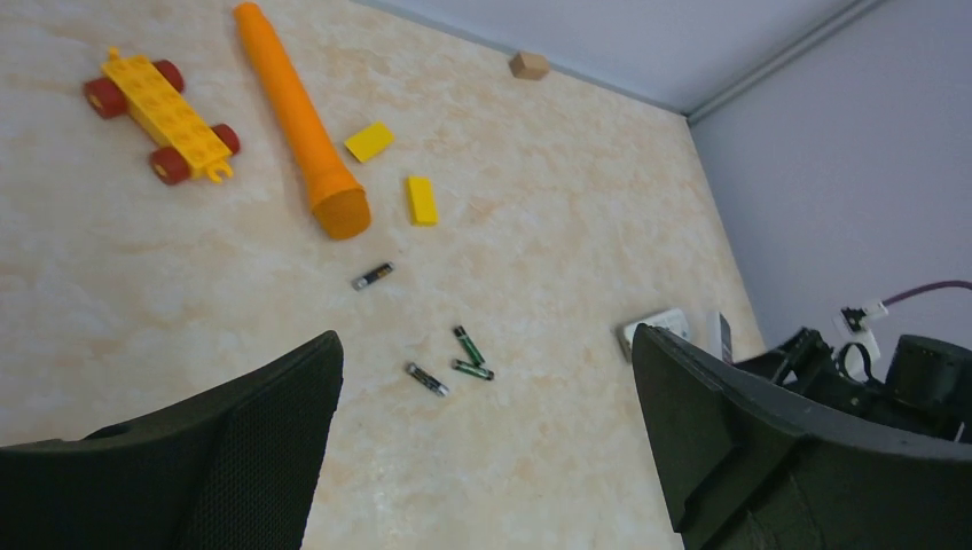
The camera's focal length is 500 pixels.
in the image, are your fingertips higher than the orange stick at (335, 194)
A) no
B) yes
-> A)
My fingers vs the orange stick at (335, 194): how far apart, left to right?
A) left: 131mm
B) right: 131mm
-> A)
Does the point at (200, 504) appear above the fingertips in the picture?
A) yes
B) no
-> B)
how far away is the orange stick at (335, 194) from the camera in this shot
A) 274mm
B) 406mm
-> B)
